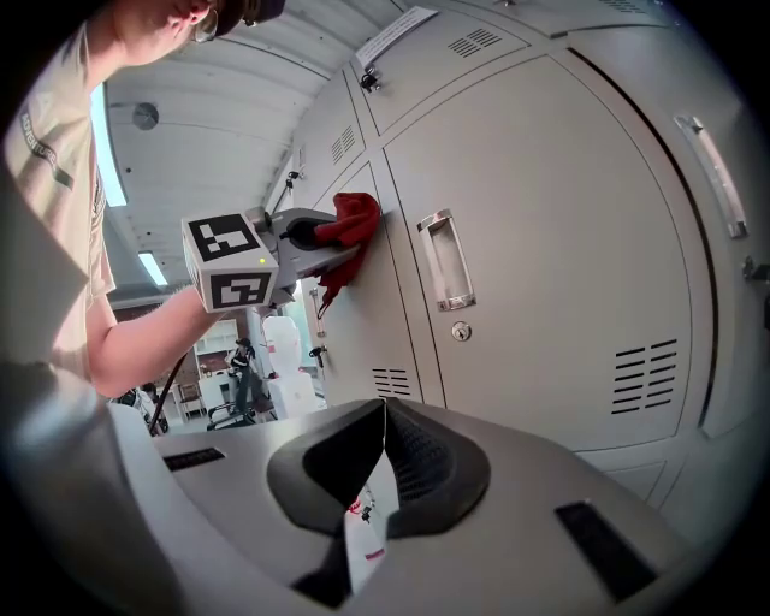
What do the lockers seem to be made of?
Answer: Painted metal
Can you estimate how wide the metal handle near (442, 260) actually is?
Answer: around 38 millimeters
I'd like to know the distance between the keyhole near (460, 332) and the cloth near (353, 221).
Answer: around 171 millimeters
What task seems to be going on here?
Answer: Someone seems to be wiping the lockers with a red cloth held in a gripper.
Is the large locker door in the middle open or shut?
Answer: The large locker door in the middle is shut.
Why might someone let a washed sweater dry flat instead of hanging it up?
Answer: Hanging a wet sweater can stretch it out of shape.
